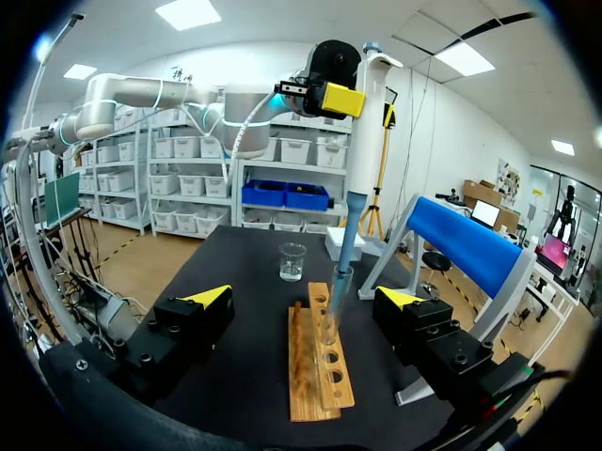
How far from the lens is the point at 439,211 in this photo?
0.29 meters

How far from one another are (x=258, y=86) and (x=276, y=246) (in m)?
0.50

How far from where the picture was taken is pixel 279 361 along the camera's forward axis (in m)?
0.27

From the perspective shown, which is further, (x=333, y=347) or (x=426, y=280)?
(x=426, y=280)

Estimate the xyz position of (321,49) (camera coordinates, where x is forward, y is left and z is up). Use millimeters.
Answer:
(177, -20, 211)

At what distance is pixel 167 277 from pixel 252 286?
1.49 meters

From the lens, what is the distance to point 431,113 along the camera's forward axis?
2.14m

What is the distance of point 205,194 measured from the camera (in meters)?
2.04

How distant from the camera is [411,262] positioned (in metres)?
2.19

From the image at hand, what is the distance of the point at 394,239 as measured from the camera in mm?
398

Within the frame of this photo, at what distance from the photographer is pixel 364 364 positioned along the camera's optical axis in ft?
0.88

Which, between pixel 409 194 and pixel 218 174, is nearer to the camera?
pixel 218 174

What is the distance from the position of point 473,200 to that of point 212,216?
12.149 ft

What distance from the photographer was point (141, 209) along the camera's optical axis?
197.6 cm

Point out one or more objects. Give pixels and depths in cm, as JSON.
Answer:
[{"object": "pipette", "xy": [363, 149], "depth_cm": 14.6}, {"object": "tube", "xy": [328, 325], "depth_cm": 22.0}, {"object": "rack", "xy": [321, 361], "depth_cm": 19.9}]

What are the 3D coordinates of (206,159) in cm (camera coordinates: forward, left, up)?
(177.2, 100.0, 61.7)

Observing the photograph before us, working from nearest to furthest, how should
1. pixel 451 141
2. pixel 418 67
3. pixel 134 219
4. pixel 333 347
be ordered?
1. pixel 333 347
2. pixel 418 67
3. pixel 134 219
4. pixel 451 141

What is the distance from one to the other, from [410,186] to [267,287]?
8.680 ft
